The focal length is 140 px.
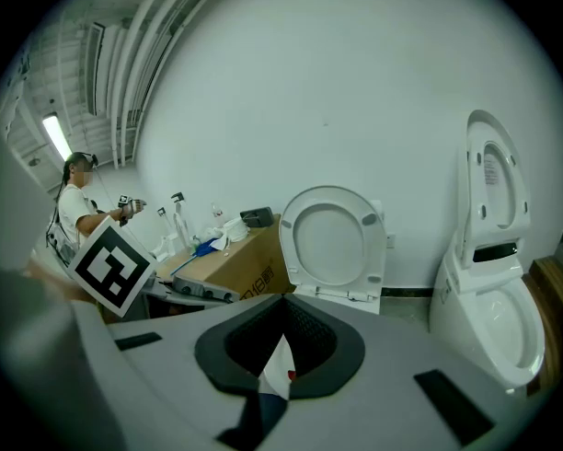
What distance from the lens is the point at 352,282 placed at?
429 mm

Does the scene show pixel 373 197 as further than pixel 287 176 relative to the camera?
No

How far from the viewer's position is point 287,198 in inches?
30.71

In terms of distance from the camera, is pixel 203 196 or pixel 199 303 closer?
pixel 199 303

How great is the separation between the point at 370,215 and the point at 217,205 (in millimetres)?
1101

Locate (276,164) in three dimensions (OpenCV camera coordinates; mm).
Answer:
(-28, -334, 723)

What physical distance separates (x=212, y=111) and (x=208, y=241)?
34.97 inches

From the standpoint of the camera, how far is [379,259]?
353 mm

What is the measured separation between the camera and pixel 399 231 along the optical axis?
1.838ft

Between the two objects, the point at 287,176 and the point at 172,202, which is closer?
the point at 287,176

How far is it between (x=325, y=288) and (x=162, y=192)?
244.4 centimetres

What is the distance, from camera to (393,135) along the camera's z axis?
410mm

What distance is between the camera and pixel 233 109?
2.252 feet

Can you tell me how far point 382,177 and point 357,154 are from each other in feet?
0.486

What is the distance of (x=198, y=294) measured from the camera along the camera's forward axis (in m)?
0.164

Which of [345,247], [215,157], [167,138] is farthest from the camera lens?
[167,138]

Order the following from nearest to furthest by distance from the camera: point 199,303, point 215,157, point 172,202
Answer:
point 199,303, point 215,157, point 172,202

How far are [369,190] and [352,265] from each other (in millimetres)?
362

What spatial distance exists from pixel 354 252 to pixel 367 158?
411 mm

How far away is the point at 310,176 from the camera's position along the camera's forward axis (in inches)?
26.14

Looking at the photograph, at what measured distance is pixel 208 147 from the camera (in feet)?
2.985

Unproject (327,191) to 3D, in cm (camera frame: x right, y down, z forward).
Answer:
(13.2, -9.8, 38.6)

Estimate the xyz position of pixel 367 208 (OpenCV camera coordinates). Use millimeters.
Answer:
(231, -46, 337)
